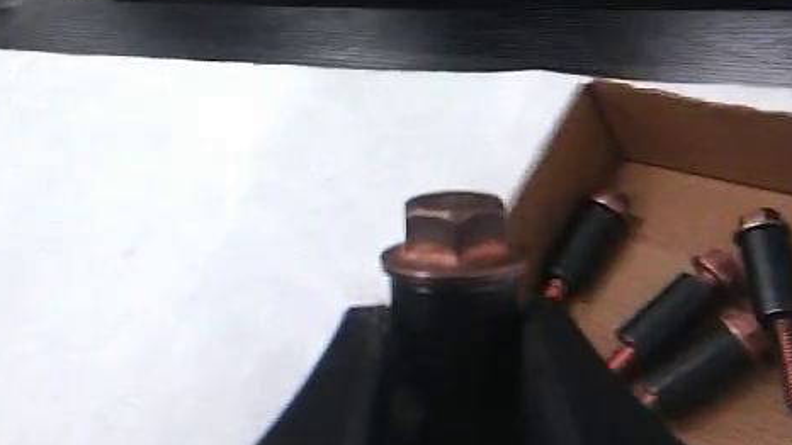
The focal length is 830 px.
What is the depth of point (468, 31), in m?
0.484
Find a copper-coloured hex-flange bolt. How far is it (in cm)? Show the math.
Pixel: (694, 292)
Edges: (657, 296), (689, 331)
Apparent span = sqrt((689 - 657)^2 + (331 - 296)^2) = 47 px
Real span: about 1.6 cm
Depth = focal length * real span / apparent span = 830 * 1.6 / 47 = 28.3 cm
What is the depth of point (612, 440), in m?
0.086
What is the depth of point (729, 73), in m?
0.394
